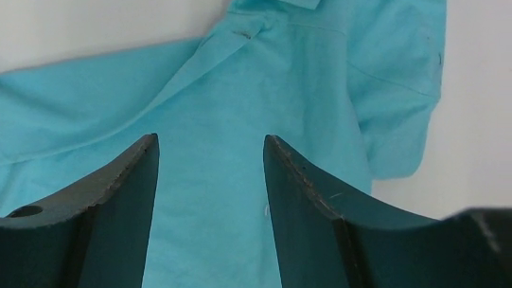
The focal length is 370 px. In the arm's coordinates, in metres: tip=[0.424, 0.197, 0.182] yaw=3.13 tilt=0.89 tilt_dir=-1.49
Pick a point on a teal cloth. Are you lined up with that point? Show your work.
Teal cloth: at (321, 59)
Spot straight below the gripper: (235, 119)
Error right in the image ~ 0.067 m
Error up in the image ~ 0.047 m
Image right, in the arm's axes = (cos(yaw), sin(yaw)) = (cos(3.13), sin(3.13)) = (-1.000, 0.012)
Image up, in the arm's axes = (-sin(yaw), cos(yaw)) = (-0.012, -1.000)
Move = error right * image right + error up * image up = 0.067 * (-1.000, 0.012) + 0.047 * (-0.012, -1.000) = (-0.068, -0.046) m
Target = tip + move = (0.424, 0.197) + (-0.068, -0.046) = (0.356, 0.151) m
Distance to move = sqrt((-0.068)**2 + (-0.046)**2) = 0.082 m
Lined up (within 0.02 m)? 0.082 >= 0.02, so no
